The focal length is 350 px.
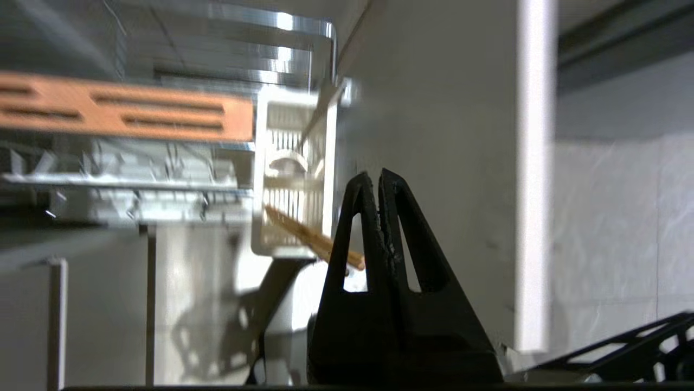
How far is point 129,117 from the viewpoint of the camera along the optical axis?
0.34 metres

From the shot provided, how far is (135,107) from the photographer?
346 millimetres

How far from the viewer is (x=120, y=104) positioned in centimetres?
34.3

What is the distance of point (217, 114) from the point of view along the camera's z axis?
0.36 meters

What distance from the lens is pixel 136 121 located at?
1.150ft

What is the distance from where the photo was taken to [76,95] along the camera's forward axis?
0.34m
